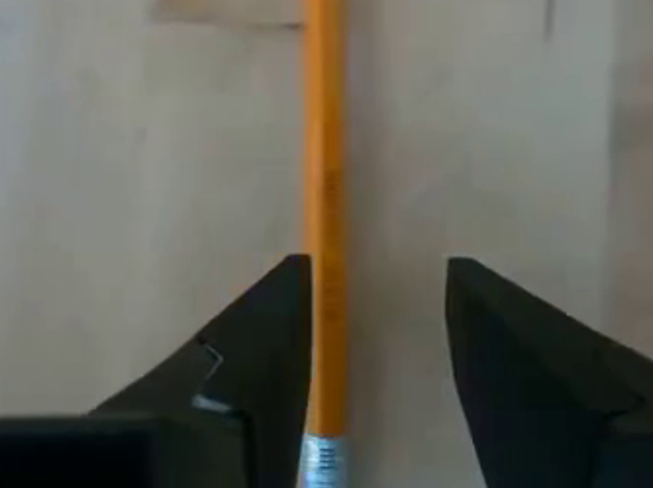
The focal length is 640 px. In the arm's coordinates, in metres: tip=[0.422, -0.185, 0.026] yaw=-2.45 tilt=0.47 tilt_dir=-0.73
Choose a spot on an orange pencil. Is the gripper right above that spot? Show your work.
Orange pencil: at (324, 108)
Going straight down, the gripper lands at: (378, 278)
Offset right in the picture ≈ -0.010 m
Offset up in the picture ≈ 0.035 m
Picture right, in the arm's axes = (cos(yaw), sin(yaw)) = (cos(-2.45), sin(-2.45)) = (-0.770, -0.638)
Picture up, in the arm's axes = (-sin(yaw), cos(yaw)) = (0.638, -0.770)
Move = offset right × picture right + offset up × picture up = -0.010 × (-0.770, -0.638) + 0.035 × (0.638, -0.770) = (0.030, -0.021) m
Goal = tip + move = (0.422, -0.185) + (0.030, -0.021) = (0.452, -0.206) m
Length of the move = √(0.030² + (-0.021)²) = 0.037 m
Lined up (within 0.02 m)? 0.037 ≥ 0.02, so no
